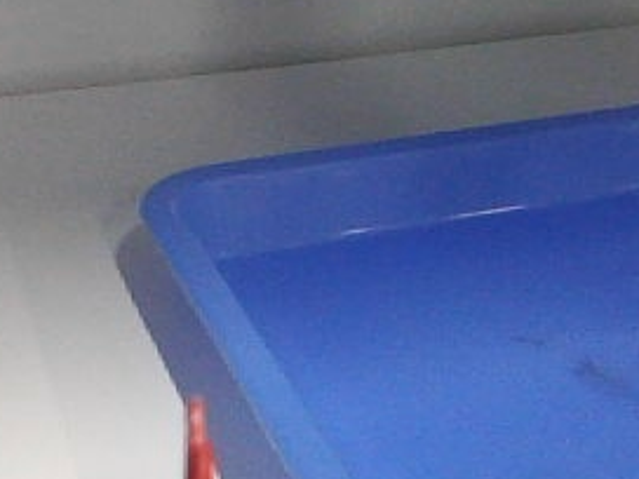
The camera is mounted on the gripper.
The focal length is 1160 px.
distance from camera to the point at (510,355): 15.1 inches.
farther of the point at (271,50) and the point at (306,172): The point at (271,50).
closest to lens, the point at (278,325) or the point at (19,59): The point at (278,325).
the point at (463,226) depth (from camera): 18.2 inches.
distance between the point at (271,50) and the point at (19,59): 5.3 inches.
